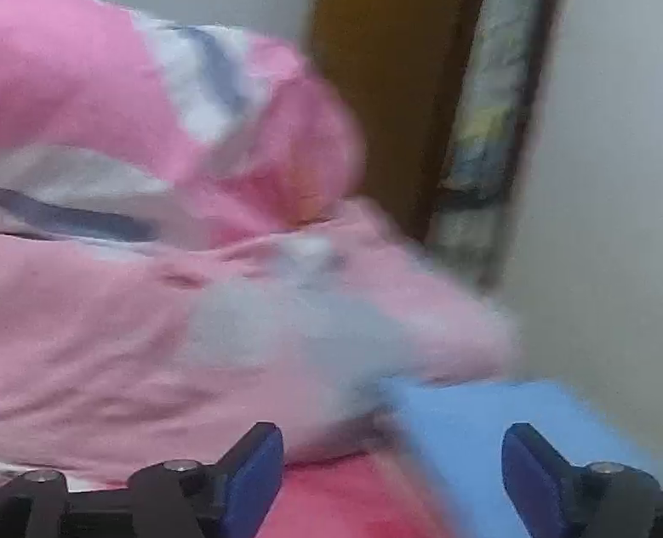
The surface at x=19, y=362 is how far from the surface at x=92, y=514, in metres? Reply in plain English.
The surface at x=19, y=362 lies at a distance from the surface at x=92, y=514 of about 0.649 metres.
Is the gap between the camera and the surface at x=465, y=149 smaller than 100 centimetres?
no
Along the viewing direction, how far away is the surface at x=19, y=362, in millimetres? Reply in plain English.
Relative to the camera, the surface at x=19, y=362 sits at a depth of 645 millimetres.
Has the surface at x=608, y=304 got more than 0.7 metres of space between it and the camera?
yes
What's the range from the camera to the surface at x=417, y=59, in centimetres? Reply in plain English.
The estimated depth of the surface at x=417, y=59 from the camera is 261.6 centimetres.
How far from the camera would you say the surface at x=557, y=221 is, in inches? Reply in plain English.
Measured from the camera, the surface at x=557, y=221 is 76.8 inches away.
